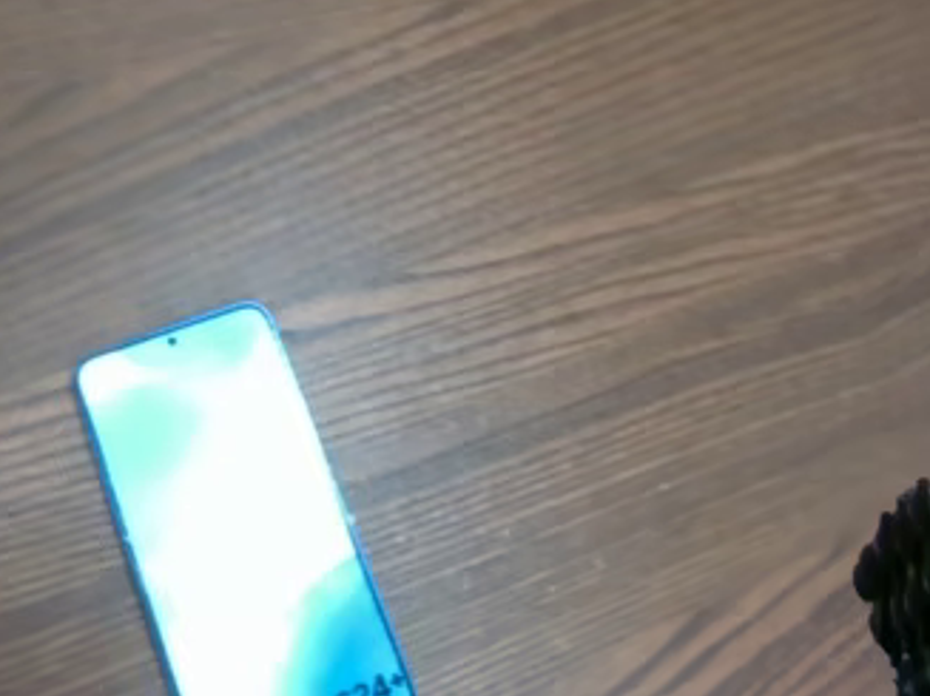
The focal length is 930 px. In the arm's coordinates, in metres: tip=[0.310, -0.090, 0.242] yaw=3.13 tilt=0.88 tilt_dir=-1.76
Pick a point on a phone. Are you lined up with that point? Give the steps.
Phone: at (237, 518)
Spot straight below the gripper: (210, 594)
Offset right in the picture ≈ 0.008 m
Offset up in the picture ≈ 0.026 m
Picture right, in the arm's axes = (cos(yaw), sin(yaw)) = (cos(3.13), sin(3.13)) = (-1.000, 0.012)
Picture up, in the arm's axes = (-sin(yaw), cos(yaw)) = (-0.012, -1.000)
Move = offset right · picture right + offset up · picture up = 0.008 · (-1.000, 0.012) + 0.026 · (-0.012, -1.000) = (-0.008, -0.026) m
New position = tip + move = (0.310, -0.090) + (-0.008, -0.026) = (0.302, -0.116) m
Length of the move = √((-0.008)² + (-0.026)²) = 0.027 m
Lined up (within 0.02 m)? 0.027 ≥ 0.02, so no
